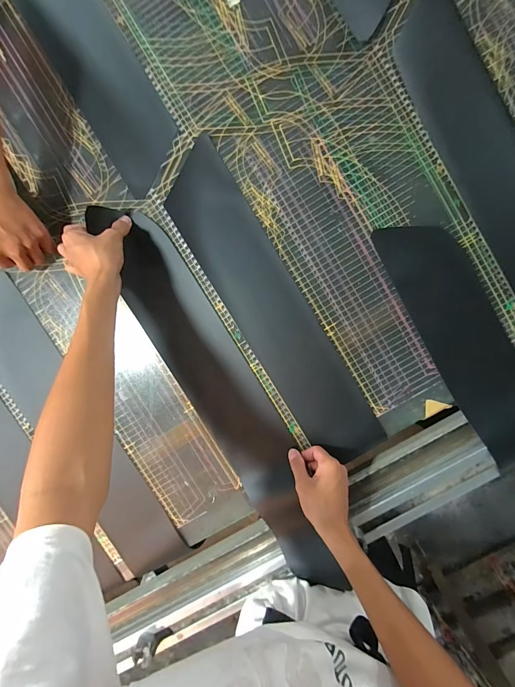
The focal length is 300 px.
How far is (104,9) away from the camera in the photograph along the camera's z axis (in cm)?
45.4

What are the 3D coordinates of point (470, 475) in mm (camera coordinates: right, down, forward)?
(345, 215, 484)

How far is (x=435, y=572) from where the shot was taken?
4.084 feet

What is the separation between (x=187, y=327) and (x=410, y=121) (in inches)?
18.08

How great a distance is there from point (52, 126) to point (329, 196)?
0.449 metres

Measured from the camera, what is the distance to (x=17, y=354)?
0.494 meters

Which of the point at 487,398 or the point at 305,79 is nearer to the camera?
the point at 305,79

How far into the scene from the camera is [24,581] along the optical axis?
20.4cm

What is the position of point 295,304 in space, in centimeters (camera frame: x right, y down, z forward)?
(6.1, -6.2, 47.6)

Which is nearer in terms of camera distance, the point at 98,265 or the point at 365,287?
the point at 98,265

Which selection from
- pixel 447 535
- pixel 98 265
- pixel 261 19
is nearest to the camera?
pixel 98 265

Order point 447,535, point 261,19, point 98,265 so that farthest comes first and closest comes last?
point 447,535
point 261,19
point 98,265

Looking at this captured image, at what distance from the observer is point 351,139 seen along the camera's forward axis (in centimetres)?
45.0

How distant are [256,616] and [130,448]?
31.2 cm

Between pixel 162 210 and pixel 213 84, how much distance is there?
0.664 feet

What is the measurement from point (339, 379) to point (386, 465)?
16.3 cm

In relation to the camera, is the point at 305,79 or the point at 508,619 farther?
the point at 508,619

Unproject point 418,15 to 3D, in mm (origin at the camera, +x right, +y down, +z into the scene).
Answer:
(224, -455, 415)

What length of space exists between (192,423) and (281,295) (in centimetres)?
25.9

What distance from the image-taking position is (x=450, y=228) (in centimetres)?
45.3

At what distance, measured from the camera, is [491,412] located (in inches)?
19.20

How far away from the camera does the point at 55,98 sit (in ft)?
1.536

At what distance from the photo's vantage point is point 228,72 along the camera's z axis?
0.452 meters
